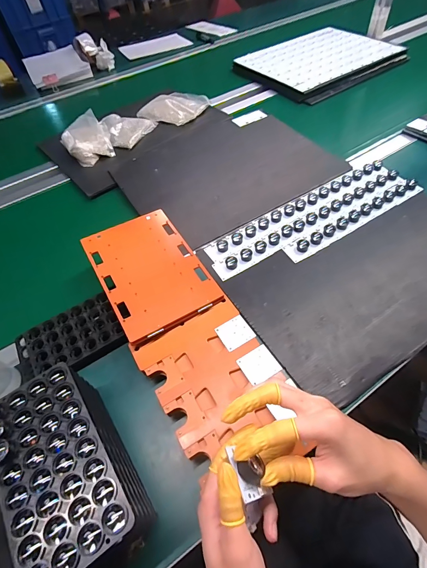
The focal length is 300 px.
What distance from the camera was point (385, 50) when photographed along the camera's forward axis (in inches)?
39.87

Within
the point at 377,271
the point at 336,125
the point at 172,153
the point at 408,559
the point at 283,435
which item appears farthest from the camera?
the point at 336,125

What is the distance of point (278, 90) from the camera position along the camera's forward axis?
0.947m

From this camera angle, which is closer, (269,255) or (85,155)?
(269,255)

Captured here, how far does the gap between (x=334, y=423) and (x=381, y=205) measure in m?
0.519

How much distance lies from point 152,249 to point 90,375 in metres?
0.226

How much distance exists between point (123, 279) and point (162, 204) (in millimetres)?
258

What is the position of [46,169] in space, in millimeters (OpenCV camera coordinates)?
(-445, -304, 808)

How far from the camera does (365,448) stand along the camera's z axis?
0.261m

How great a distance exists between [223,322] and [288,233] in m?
0.238

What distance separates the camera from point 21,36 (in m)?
1.818

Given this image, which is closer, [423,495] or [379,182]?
[423,495]

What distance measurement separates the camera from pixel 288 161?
70.7cm

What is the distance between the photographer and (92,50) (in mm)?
1225

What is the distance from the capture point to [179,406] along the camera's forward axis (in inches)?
15.75

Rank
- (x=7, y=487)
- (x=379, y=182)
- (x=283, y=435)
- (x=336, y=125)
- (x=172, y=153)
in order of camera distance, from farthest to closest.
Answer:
(x=336, y=125) → (x=172, y=153) → (x=379, y=182) → (x=7, y=487) → (x=283, y=435)

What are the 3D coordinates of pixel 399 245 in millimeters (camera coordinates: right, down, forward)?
(338, -71, 551)

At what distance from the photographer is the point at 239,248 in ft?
1.915

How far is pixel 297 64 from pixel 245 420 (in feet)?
3.696

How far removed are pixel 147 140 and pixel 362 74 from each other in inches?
29.22

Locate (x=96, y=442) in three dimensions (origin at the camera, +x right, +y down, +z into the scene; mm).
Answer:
(-121, 164, 314)

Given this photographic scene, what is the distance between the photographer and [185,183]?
71.1 centimetres
